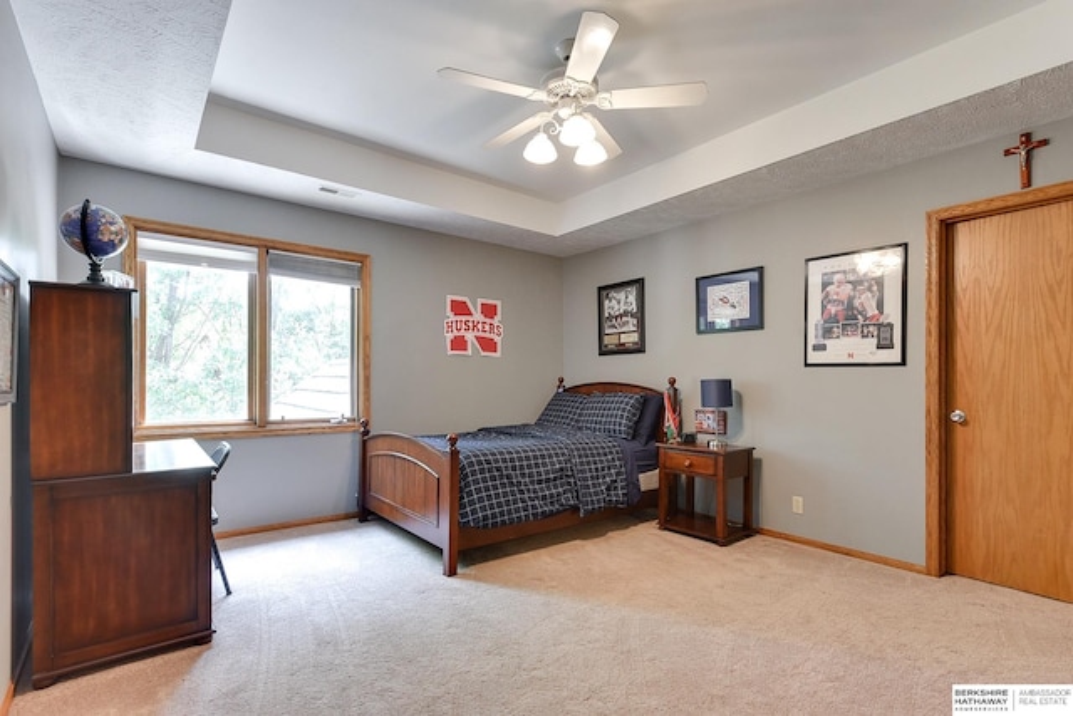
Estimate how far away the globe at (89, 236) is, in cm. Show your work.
Edges: (66, 210), (106, 283)
True size ~ 33.7 cm
Apparent size = sqrt((106 - 66)**2 + (283 - 210)**2) = 83 px
Focal length ~ 540 px
Distance from the camera = focal length * true size / apparent size = 540 * 33.7 / 83 = 219.3 cm
